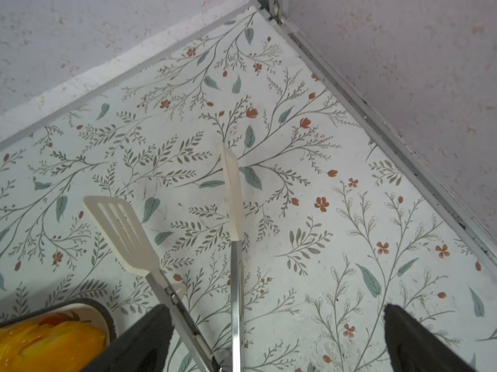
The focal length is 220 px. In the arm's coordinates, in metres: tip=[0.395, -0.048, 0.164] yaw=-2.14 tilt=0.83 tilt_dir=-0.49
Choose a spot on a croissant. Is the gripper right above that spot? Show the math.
Croissant: pixel (22, 358)
Going straight down, the gripper lands at: (291, 297)
Gap right in the picture ≈ -0.233 m
Gap up in the picture ≈ -0.047 m
Picture right, in the arm's axes = (cos(yaw), sin(yaw)) = (cos(-2.14), sin(-2.14)) = (-0.539, -0.842)
Picture up, in the arm's axes = (-sin(yaw), cos(yaw)) = (0.842, -0.539)
Move = gap right * picture right + gap up * picture up = -0.233 * (-0.539, -0.842) + (-0.047) * (0.842, -0.539) = (0.086, 0.222) m
Goal = tip + move = (0.395, -0.048) + (0.086, 0.222) = (0.481, 0.174) m
Length of the move = sqrt(0.086^2 + 0.222^2) = 0.238 m
Lined up (within 0.02 m)? 0.238 >= 0.02, so no
